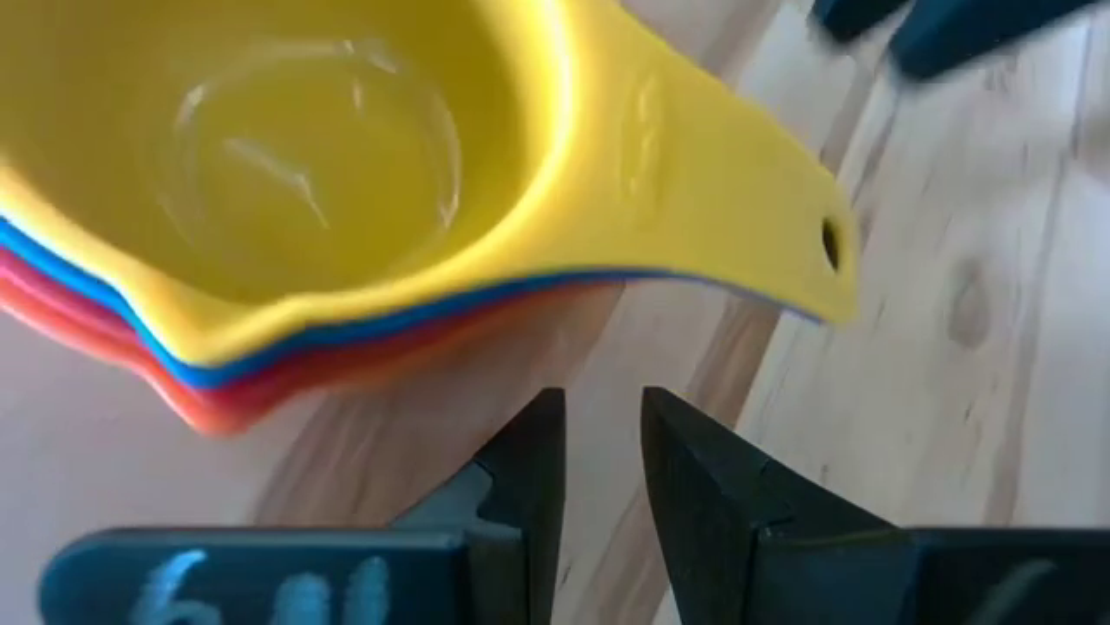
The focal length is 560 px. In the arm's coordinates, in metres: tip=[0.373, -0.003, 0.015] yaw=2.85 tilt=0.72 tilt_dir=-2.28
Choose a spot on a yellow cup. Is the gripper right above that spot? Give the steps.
Yellow cup: at (302, 164)
Where the gripper would land: (568, 427)
Error right in the image ≈ -0.061 m
Error up in the image ≈ 0.044 m
Image right, in the arm's axes = (cos(yaw), sin(yaw)) = (cos(2.85), sin(2.85)) = (-0.958, 0.287)
Image up, in the arm's axes = (-sin(yaw), cos(yaw)) = (-0.287, -0.958)
Move = error right * image right + error up * image up = -0.061 * (-0.958, 0.287) + 0.044 * (-0.287, -0.958) = (0.046, -0.060) m
Goal = tip + move = (0.373, -0.003) + (0.046, -0.060) = (0.419, -0.063) m
Length of the move = sqrt(0.046^2 + (-0.060)^2) = 0.076 m
Lined up (within 0.02 m)? 0.076 >= 0.02, so no
